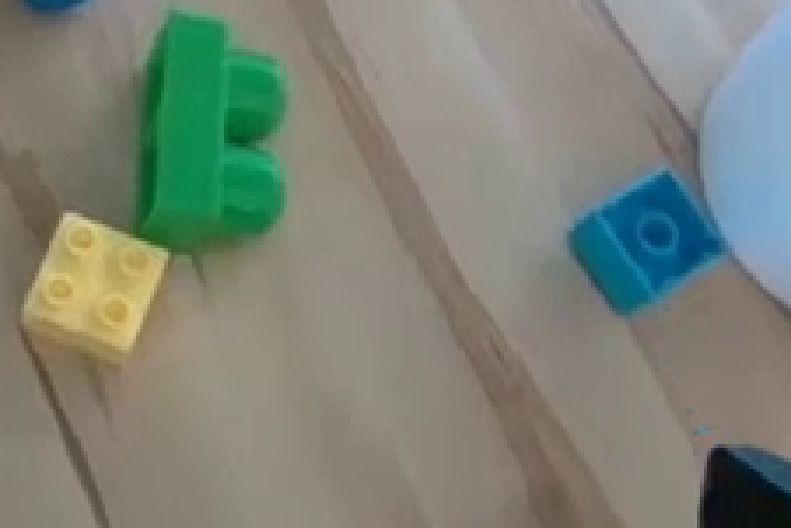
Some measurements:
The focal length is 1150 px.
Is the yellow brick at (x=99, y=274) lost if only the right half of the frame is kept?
Yes

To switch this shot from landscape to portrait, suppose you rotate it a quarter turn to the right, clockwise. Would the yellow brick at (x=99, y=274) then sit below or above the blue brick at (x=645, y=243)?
Above

